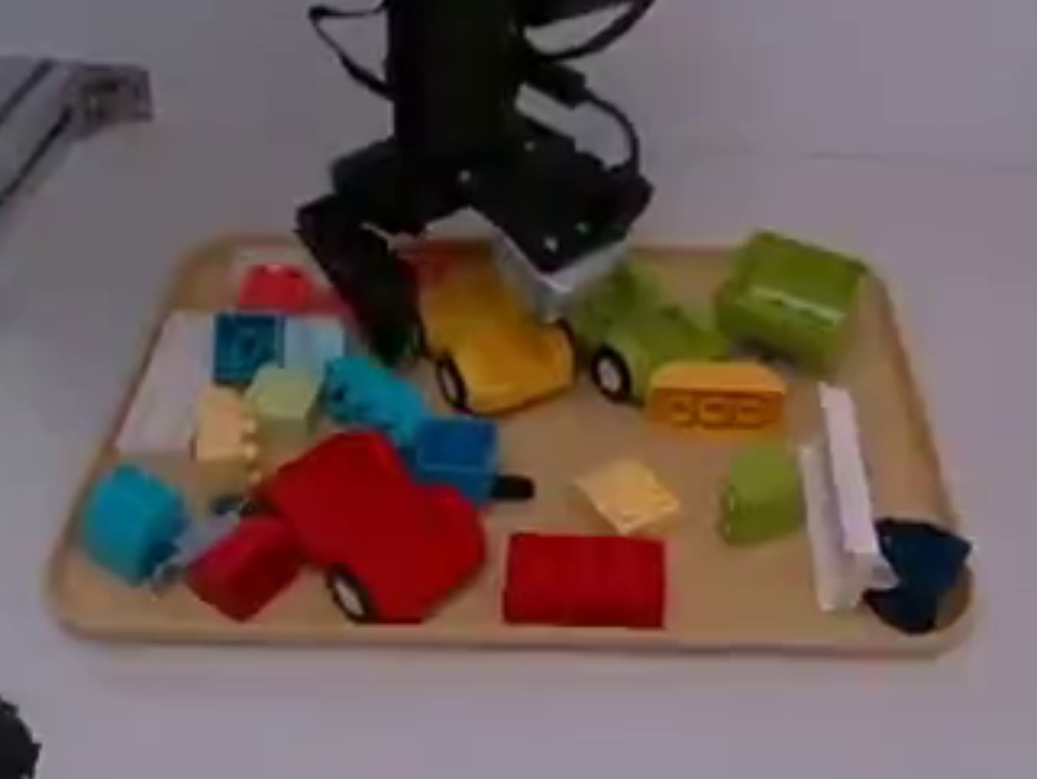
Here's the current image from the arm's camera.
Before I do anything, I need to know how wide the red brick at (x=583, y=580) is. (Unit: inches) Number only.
1.5
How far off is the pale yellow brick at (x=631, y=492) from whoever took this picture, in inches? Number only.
21.5
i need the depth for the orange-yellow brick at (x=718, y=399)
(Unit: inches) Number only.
23.2
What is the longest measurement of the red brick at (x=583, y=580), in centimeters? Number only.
6.4
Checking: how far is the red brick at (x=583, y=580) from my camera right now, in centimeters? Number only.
50.4
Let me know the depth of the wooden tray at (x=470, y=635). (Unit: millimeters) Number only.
496
